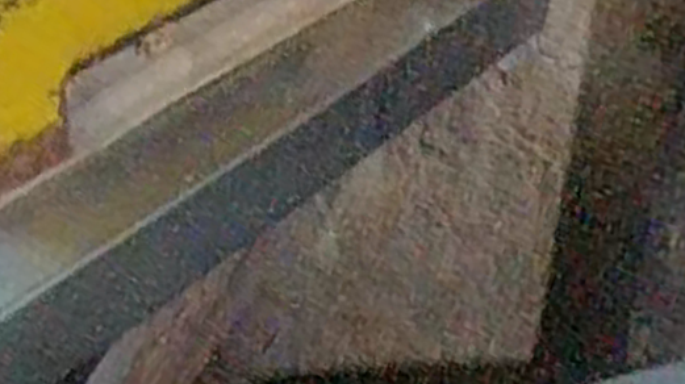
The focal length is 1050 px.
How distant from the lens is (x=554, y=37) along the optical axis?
2.201ft

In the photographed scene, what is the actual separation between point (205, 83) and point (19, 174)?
105mm

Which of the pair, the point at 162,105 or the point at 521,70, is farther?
the point at 521,70

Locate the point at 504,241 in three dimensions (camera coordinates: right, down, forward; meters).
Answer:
(0.119, 0.036, 0.801)

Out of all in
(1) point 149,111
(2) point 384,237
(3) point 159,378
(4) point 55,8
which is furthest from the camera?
(2) point 384,237

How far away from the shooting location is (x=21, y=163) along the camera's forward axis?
16.99 inches

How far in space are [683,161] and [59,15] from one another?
37.0cm

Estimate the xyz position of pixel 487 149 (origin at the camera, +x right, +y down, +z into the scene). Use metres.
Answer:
(0.101, -0.031, 0.760)

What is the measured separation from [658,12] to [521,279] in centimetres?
26.1

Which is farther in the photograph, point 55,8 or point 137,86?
point 137,86

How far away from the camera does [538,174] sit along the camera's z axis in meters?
0.741

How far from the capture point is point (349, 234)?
0.921 m

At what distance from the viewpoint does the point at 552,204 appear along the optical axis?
2.444 ft

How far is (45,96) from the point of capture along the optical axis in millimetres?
428

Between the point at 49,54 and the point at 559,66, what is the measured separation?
1.198ft

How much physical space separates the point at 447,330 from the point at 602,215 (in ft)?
0.761

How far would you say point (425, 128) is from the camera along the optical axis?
0.785m

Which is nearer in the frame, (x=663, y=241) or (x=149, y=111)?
(x=149, y=111)

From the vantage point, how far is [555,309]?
791mm

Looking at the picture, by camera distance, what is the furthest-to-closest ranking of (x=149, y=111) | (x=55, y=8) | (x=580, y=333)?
(x=580, y=333) → (x=149, y=111) → (x=55, y=8)

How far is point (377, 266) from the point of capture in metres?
0.922

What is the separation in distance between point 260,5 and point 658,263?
293mm

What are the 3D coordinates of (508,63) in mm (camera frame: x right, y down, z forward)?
(108, -84, 701)
